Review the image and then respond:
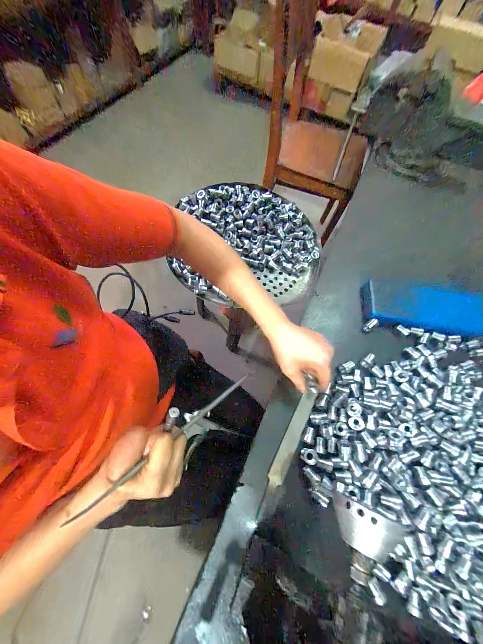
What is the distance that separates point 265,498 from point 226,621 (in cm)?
13.2

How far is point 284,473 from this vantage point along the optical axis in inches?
13.37

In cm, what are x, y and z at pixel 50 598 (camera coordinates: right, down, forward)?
(-65.4, 94.6, 75.6)

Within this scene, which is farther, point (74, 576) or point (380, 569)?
point (74, 576)

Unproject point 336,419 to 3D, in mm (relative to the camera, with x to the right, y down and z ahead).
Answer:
(157, 158, 360)

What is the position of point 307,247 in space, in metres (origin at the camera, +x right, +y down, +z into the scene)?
(0.167, -0.192, 0.552)

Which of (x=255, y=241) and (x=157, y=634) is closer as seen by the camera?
(x=255, y=241)

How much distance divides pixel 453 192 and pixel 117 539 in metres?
1.529

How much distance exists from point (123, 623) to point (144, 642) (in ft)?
0.310

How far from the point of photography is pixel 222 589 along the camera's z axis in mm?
285

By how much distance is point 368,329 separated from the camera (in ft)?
1.444

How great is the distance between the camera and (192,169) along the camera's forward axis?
0.535 metres

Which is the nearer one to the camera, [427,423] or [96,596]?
[427,423]

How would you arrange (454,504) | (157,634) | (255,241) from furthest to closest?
1. (157,634)
2. (255,241)
3. (454,504)

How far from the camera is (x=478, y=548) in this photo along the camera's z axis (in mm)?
303

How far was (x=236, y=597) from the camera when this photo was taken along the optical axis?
0.281 meters

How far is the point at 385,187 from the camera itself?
440 mm

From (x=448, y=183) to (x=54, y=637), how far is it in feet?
5.221

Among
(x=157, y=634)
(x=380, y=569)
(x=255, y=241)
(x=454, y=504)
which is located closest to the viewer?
(x=380, y=569)

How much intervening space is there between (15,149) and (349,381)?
48.6 centimetres

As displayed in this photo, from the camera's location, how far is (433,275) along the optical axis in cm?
47.6

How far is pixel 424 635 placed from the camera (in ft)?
0.934

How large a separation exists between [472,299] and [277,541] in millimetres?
589
